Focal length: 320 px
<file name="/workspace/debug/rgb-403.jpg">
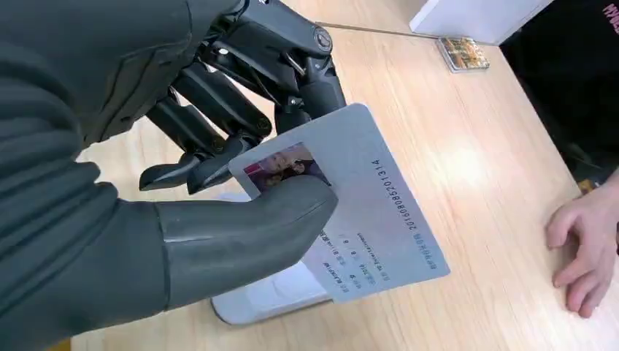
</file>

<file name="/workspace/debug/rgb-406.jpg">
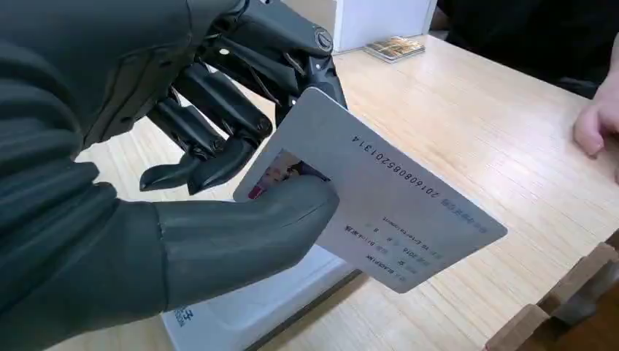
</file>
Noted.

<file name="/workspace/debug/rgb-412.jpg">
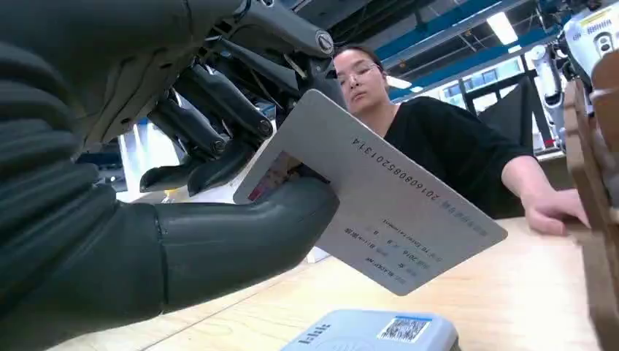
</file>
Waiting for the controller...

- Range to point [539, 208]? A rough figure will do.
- around 0.42 m
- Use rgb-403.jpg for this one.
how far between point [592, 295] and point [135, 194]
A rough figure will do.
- around 0.49 m
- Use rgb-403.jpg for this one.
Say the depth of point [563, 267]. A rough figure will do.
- around 0.39 m
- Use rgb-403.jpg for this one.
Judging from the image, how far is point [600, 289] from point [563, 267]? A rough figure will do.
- around 0.04 m
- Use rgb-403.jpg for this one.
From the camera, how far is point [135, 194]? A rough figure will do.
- around 0.21 m
